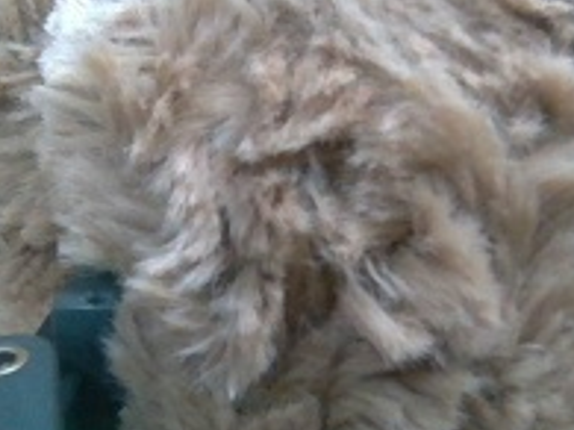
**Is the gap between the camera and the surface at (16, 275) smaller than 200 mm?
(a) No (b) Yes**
(b)

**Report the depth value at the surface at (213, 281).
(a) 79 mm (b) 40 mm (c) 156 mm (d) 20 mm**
(a)

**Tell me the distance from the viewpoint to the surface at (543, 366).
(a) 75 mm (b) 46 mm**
(a)

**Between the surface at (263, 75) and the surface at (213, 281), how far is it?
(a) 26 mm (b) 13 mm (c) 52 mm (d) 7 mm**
(a)

